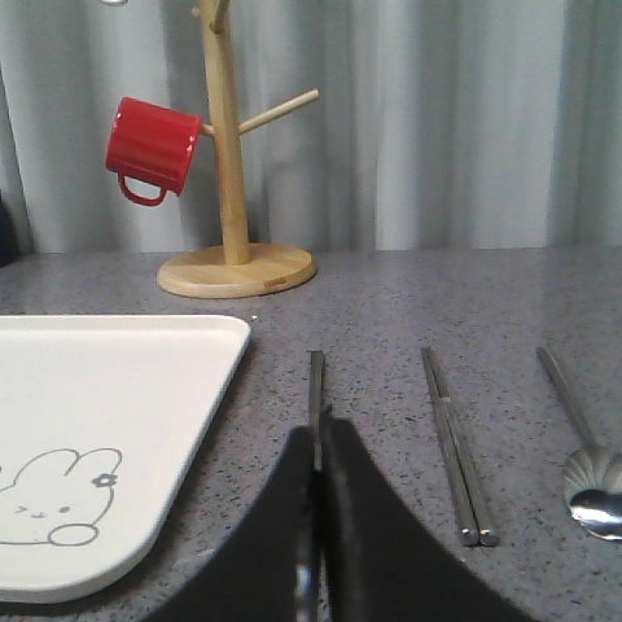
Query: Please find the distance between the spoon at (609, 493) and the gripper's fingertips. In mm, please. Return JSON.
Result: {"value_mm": 213}
